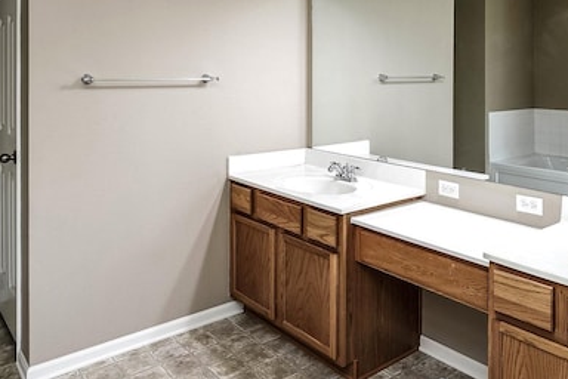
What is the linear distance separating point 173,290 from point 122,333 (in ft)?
1.07

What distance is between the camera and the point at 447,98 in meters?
2.62

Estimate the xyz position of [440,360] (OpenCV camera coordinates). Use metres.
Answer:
(0.75, 0.82, 2.71)

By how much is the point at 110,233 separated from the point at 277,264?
821 mm

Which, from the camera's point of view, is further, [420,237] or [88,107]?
[88,107]

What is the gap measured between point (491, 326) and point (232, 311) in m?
1.83

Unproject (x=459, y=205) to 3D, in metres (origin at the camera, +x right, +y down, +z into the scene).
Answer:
(0.80, 0.07, 2.56)

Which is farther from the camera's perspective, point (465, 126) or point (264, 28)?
point (264, 28)

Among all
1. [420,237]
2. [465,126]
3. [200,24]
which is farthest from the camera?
[200,24]

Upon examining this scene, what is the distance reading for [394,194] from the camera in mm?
2667

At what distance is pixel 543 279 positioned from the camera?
159 centimetres

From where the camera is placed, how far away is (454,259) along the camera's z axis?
6.56 feet

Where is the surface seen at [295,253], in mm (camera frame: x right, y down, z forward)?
(57, 305, 2731)

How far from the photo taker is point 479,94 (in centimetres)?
245

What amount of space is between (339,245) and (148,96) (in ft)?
4.00

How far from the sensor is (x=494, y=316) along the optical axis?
1768 mm

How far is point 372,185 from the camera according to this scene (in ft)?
9.43

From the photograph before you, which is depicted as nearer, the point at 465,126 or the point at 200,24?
the point at 465,126

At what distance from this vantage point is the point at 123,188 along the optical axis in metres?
2.86

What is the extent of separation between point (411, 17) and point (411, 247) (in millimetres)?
1241

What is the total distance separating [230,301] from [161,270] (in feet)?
1.58

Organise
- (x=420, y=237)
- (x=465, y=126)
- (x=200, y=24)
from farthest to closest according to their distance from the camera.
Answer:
1. (x=200, y=24)
2. (x=465, y=126)
3. (x=420, y=237)

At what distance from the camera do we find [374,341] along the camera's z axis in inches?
103
